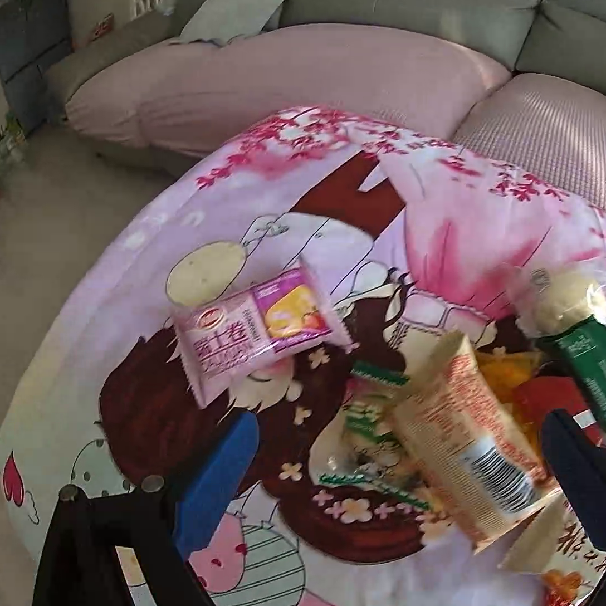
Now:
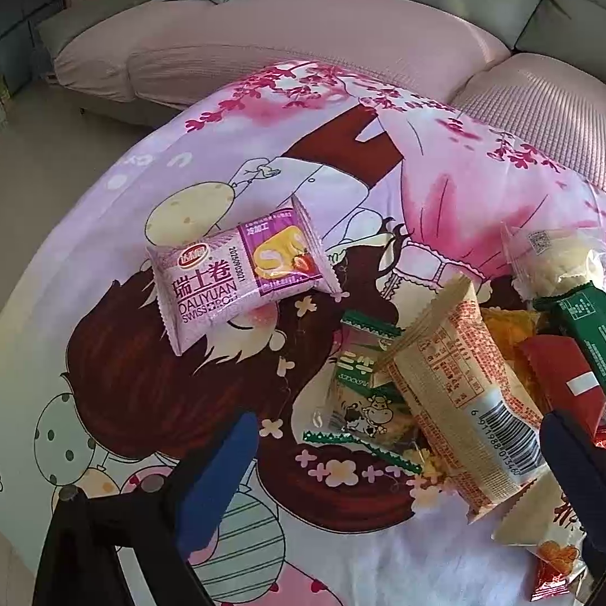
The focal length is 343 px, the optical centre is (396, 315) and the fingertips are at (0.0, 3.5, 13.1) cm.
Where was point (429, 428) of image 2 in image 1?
[428, 473]
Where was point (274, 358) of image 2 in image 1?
[292, 408]
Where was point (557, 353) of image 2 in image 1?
[553, 395]
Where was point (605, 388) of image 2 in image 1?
[604, 424]
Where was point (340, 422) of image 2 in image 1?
[352, 466]
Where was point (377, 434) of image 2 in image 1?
[386, 476]
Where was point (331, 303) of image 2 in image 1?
[342, 355]
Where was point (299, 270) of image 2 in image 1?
[310, 327]
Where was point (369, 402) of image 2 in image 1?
[378, 447]
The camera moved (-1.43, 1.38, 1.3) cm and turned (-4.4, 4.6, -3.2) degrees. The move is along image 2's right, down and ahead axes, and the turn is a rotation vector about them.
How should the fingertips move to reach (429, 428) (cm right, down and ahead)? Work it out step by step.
Match in image 1: (428, 473)
Lens distortion: large, but it mostly cancels out here
With the camera's turn undone = (428, 473) rotated by (4.4, -4.6, 3.2) degrees = (392, 442)
Shift in x = 392 - 429 = -37 px
Pixels from centre = 392 - 396 = -4 px
Depth = (focal length · move right - pixels from centre · move ahead) / shift = (343 · (-1.43) - (-4) · 1.3) / (-37) = (-490.49 - (-5.2)) / (-37) = -485.29 / (-37) = 13.1 cm
Right of the camera ≈ 1.3 cm
Down from the camera ≈ 4.5 cm
From the fingertips = (right, down, depth) - fingertips = (1.3, 4.5, 13.1) - (0.0, 3.5, 13.1) = (1.3, 1.0, 0.0) cm
Would the fingertips close on that exact spot? maybe
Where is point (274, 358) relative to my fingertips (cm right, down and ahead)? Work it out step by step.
Match in image 1: (292, 408)
Lens distortion: too large to triangulate
Estimated depth ≈ 18.9 cm
Right of the camera ≈ -7.1 cm
Down from the camera ≈ 2.5 cm
From the fingertips = (right, down, depth) - fingertips = (-7.1, 2.5, 18.9) - (0.0, 3.5, 13.1) = (-7.1, -1.0, 5.8) cm
Would the fingertips close on that exact spot? no
